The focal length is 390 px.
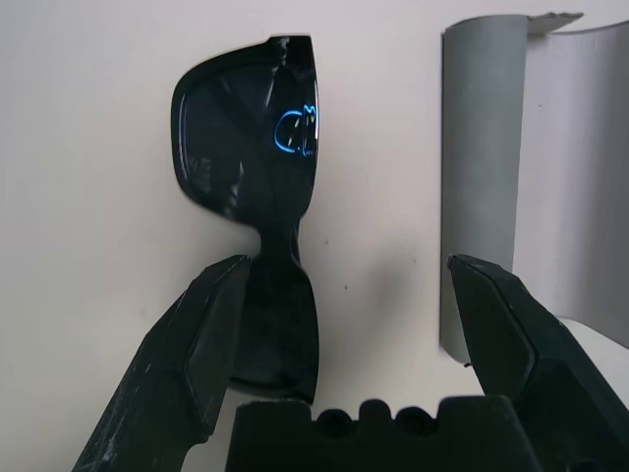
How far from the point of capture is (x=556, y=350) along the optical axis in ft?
0.25

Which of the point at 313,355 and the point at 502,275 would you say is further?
the point at 313,355

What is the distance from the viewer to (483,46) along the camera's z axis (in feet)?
0.50

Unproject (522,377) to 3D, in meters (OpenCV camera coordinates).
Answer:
(0.043, 0.029, 0.079)

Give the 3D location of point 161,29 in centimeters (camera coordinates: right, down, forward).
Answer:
(-4.9, -6.8, 12.7)

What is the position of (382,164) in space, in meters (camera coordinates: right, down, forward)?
(0.031, -0.030, 0.166)

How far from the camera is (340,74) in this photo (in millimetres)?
151

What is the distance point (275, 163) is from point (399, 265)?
0.08 meters

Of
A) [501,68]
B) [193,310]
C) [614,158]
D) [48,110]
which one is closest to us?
[193,310]

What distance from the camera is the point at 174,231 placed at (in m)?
0.14

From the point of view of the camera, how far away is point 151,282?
0.15 meters

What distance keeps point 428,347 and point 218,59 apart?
6.50 inches

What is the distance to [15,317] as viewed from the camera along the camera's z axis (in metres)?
0.13

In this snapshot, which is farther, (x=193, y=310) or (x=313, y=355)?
(x=313, y=355)

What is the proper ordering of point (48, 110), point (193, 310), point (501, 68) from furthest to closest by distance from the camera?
point (501, 68) > point (48, 110) > point (193, 310)

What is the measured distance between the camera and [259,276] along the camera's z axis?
14.9 centimetres

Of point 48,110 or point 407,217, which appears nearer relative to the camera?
point 48,110

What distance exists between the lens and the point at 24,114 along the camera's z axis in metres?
0.12

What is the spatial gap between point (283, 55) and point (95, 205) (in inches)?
3.27

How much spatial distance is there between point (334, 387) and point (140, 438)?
13.4 cm

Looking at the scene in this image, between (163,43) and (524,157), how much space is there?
167 mm

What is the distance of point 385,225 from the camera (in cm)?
17.4

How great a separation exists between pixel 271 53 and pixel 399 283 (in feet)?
0.37
